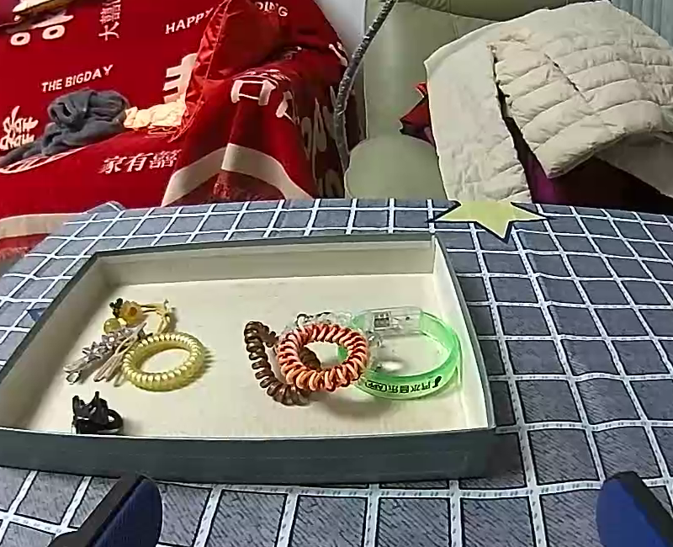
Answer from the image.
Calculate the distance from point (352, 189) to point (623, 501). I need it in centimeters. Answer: Looks like 76.9 centimeters.
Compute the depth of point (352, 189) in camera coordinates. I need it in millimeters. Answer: Maybe 828 millimeters.
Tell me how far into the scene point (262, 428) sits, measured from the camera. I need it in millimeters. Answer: About 270 millimeters.
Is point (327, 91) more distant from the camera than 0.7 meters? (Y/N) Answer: Y.
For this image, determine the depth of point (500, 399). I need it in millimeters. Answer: It's about 281 millimeters away.
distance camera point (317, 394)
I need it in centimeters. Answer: That's 29.2 centimeters.
